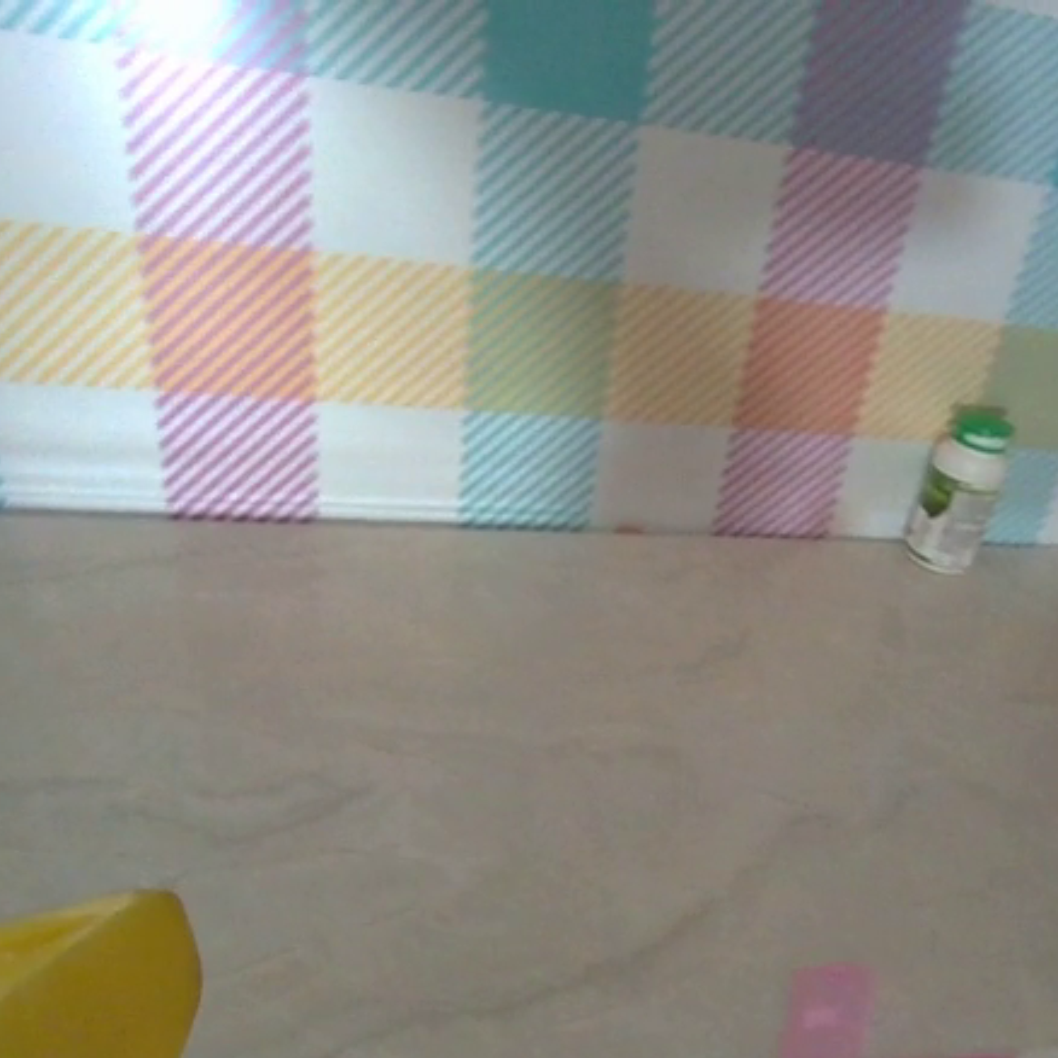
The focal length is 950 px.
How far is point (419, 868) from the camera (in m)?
0.378
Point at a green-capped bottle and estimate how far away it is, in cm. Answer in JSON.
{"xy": [960, 491], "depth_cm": 63.8}
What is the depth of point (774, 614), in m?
0.587
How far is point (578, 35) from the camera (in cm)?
50.0
